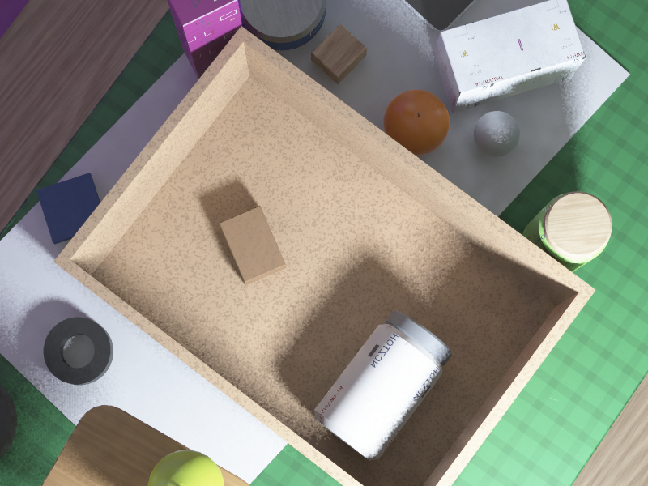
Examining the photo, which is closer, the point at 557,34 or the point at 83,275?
the point at 83,275

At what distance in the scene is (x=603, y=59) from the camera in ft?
4.482

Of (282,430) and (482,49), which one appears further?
(482,49)

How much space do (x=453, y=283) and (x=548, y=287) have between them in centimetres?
9.6

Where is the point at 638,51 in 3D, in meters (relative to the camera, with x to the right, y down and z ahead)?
(0.301, -0.183, 1.370)

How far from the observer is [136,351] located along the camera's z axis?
132.3 centimetres

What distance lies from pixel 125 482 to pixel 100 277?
0.232 meters

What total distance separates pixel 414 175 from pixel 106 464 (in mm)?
360

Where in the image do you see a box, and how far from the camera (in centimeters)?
[508,54], 128.7 centimeters

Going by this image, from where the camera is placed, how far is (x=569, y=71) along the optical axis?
1329mm

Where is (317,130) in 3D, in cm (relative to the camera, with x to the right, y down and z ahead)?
(-0.6, -10.6, 135.1)

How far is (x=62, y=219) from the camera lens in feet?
4.365

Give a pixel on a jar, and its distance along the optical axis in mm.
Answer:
[383,385], 1246 mm

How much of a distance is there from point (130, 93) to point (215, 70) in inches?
5.99

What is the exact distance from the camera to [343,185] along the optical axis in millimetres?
1344

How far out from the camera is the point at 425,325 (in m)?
1.326

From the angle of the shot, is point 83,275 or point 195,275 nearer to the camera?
point 83,275

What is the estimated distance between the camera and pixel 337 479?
119.0 centimetres

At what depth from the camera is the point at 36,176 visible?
6.591 feet
